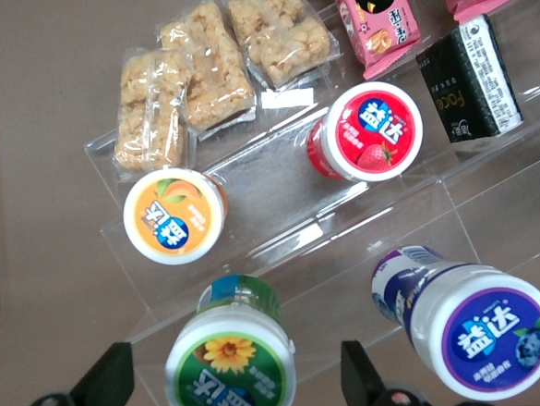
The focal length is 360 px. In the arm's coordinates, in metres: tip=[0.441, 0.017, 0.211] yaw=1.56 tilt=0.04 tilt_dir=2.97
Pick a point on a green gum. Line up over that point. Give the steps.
Green gum: at (231, 370)
Where the gripper would land: (240, 344)
Gap right in the image: about -0.003 m
Gap up in the image: about -0.005 m
Image right, in the arm's axes = (cos(yaw), sin(yaw)) = (cos(1.56), sin(1.56)) = (0.011, 1.000)
Image up, in the arm's axes = (-sin(yaw), cos(yaw)) = (-1.000, 0.011)
Move = gap right * image right + gap up * image up = -0.003 * (0.011, 1.000) + (-0.005) * (-1.000, 0.011) = (0.005, -0.003) m
Goal = tip + move = (0.441, 0.017) + (0.005, -0.003) = (0.446, 0.014) m
Length of the move = sqrt(0.005^2 + (-0.003)^2) = 0.006 m
Lined up before the move (within 0.02 m)? 0.006 < 0.02, so yes
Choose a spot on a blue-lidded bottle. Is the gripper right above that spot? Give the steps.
Blue-lidded bottle: at (475, 319)
Where the gripper would land: (240, 344)
Gap right in the image: about 0.096 m
Gap up in the image: about 0.013 m
Image right, in the arm's axes = (cos(yaw), sin(yaw)) = (cos(1.56), sin(1.56)) = (0.011, 1.000)
Image up, in the arm's axes = (-sin(yaw), cos(yaw)) = (-1.000, 0.011)
Move = gap right * image right + gap up * image up = 0.096 * (0.011, 1.000) + 0.013 * (-1.000, 0.011) = (-0.012, 0.096) m
Goal = tip + move = (0.441, 0.017) + (-0.012, 0.096) = (0.429, 0.113) m
Length of the move = sqrt((-0.012)^2 + 0.096^2) = 0.097 m
Lined up (within 0.02 m)? 0.097 >= 0.02, so no
